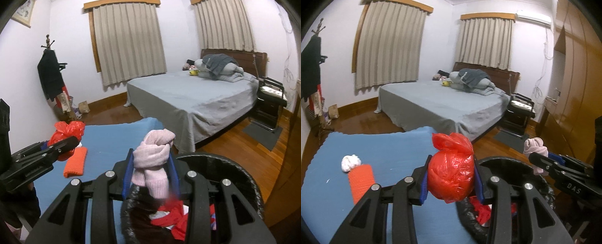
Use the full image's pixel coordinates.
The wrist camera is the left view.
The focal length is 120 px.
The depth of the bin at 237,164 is 0.25 metres.
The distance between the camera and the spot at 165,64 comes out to 2.68 metres.
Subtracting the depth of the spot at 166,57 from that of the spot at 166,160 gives -2.55 metres.
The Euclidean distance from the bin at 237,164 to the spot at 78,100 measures 2.82 metres.
